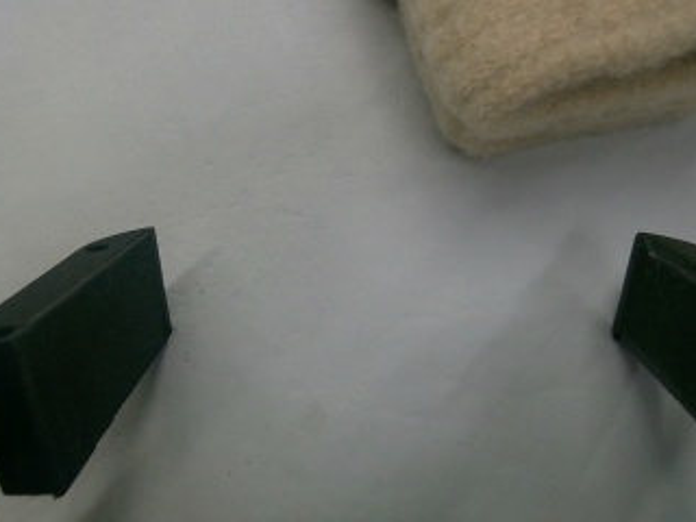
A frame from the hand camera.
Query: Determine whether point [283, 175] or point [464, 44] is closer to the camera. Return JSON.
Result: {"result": "point [464, 44]"}
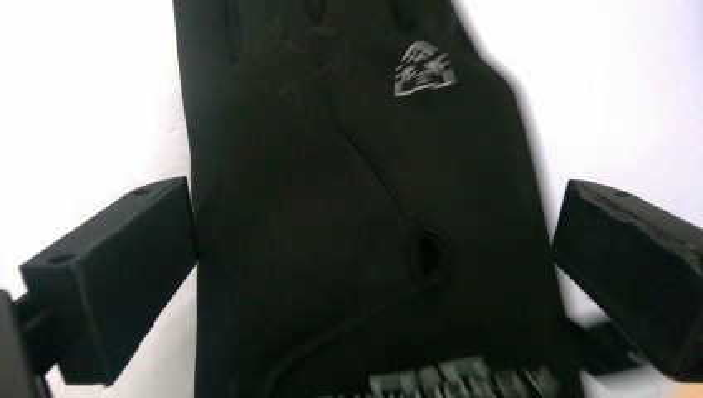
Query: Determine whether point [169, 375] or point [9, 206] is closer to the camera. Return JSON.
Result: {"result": "point [169, 375]"}
